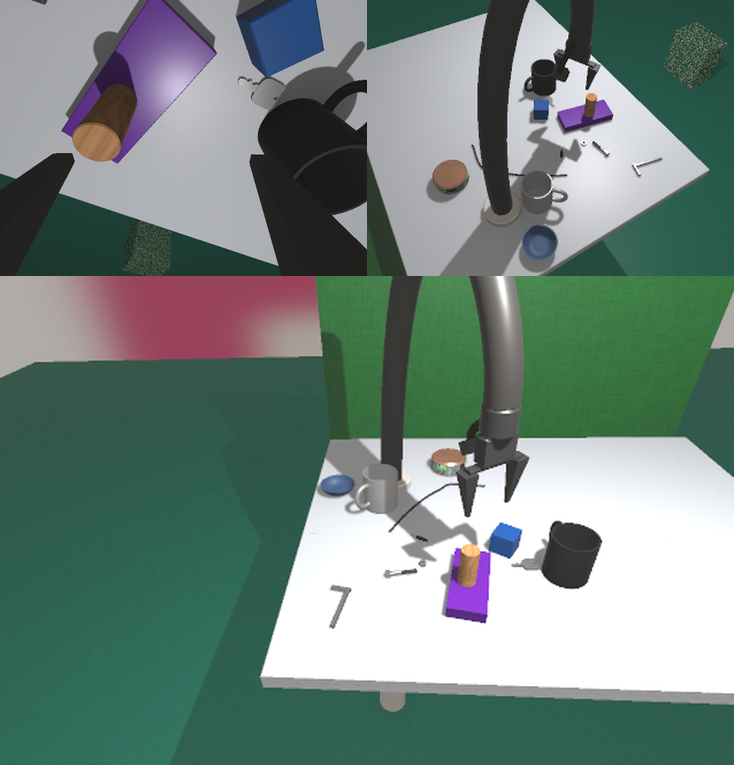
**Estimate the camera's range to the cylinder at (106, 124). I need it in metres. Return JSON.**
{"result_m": 0.136}

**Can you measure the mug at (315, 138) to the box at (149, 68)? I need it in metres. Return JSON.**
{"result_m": 0.143}

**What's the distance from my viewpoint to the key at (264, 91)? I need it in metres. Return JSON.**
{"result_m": 0.216}

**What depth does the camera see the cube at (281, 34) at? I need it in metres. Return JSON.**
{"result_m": 0.152}

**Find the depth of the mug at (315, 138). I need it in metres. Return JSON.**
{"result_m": 0.173}

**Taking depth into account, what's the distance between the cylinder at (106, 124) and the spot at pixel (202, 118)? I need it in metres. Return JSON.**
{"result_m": 0.120}

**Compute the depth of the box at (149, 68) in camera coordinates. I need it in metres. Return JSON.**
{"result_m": 0.184}

